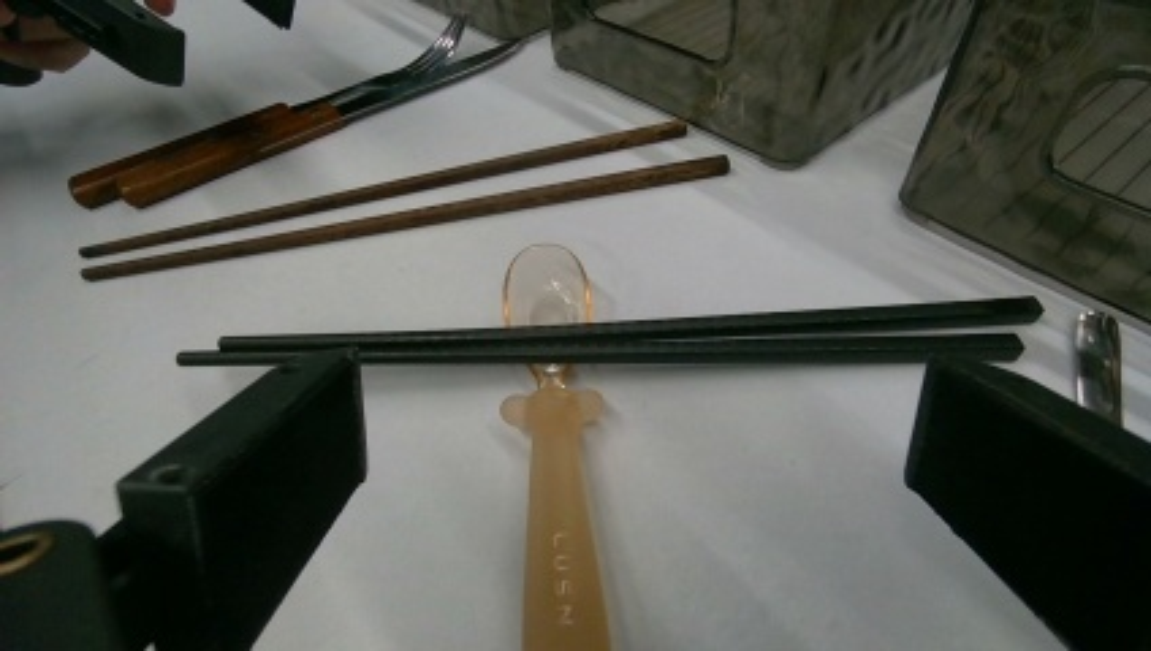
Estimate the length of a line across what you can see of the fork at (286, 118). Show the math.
Physical size: about 19.1 cm
Edges: (82, 204), (455, 48)
Apparent size = sqrt((455 - 82)^2 + (204 - 48)^2) = 404 px
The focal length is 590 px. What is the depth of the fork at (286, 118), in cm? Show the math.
Distance from the camera = focal length * physical size / apparent size = 590 * 19.1 / 404 = 27.9 cm
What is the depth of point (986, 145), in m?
0.174
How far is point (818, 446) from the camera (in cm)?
15.1
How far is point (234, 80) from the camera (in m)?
0.330
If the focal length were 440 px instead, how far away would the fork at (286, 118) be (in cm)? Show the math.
Distance from the camera = focal length * physical size / apparent size = 440 * 19.1 / 404 = 20.8 cm
